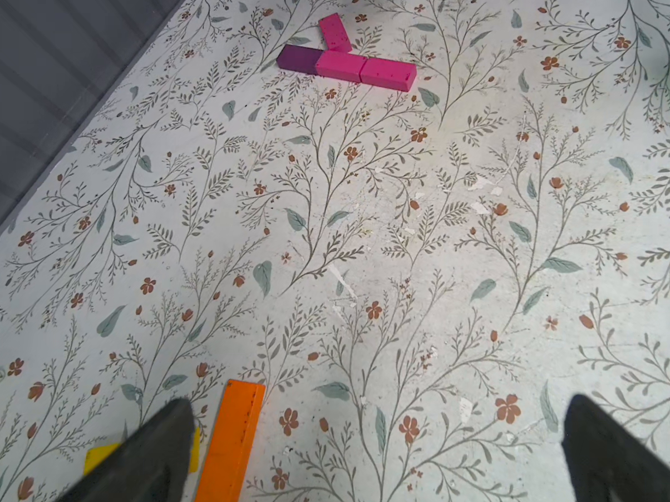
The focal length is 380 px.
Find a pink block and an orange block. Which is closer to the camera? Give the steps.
Pink block: pixel (381, 73), depth: about 43.0 cm
Orange block: pixel (244, 394), depth: about 29.8 cm
Depths: 29.8 < 43.0
Closer to the camera: orange block
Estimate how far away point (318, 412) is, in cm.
29.5
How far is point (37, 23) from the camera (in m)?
0.47
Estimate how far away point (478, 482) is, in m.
0.26
